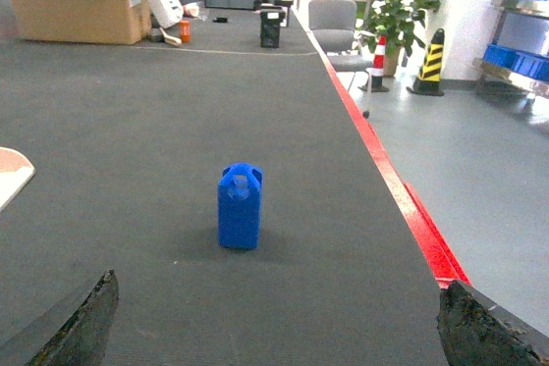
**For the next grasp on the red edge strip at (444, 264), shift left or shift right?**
right

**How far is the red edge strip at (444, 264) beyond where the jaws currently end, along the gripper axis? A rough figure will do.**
27 cm

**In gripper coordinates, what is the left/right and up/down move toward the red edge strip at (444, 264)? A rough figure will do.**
21 cm right and 22 cm down

